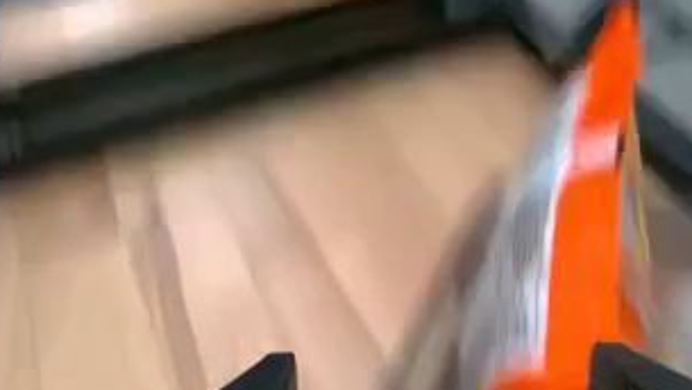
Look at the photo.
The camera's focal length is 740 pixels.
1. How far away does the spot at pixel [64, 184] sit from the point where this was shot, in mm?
356 mm
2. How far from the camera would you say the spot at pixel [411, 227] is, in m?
0.319 m
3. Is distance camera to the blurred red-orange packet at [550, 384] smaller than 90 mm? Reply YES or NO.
NO
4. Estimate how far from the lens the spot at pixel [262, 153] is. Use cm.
36.5 cm
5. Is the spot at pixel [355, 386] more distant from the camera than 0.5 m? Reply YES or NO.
NO
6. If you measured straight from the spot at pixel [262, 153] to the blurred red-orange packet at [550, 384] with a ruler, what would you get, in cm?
25.4 cm
